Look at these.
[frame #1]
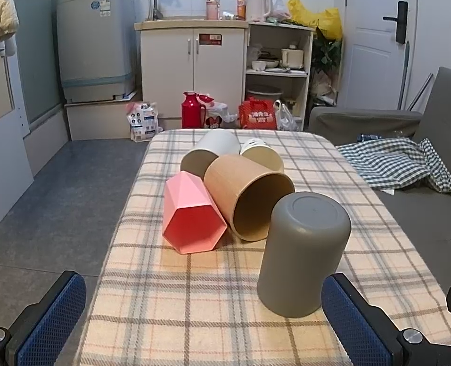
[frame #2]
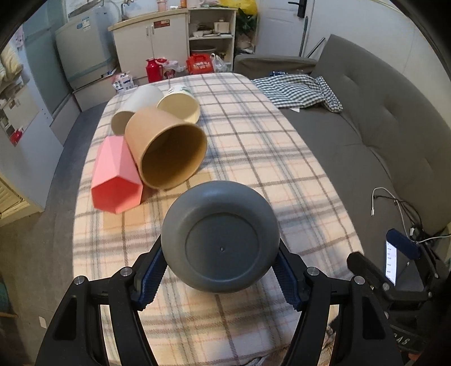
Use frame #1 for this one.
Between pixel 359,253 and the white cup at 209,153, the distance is 240 millimetres.
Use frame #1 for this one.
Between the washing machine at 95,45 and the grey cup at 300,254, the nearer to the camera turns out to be the grey cup.
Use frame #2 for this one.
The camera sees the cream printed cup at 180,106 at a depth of 244 millimetres.
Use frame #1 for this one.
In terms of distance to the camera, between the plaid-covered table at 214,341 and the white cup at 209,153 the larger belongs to the white cup.
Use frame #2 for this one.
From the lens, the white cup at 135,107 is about 215 millimetres away.
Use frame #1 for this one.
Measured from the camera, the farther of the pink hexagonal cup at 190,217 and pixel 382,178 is pixel 382,178.
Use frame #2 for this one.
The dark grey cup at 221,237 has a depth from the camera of 82 millimetres.
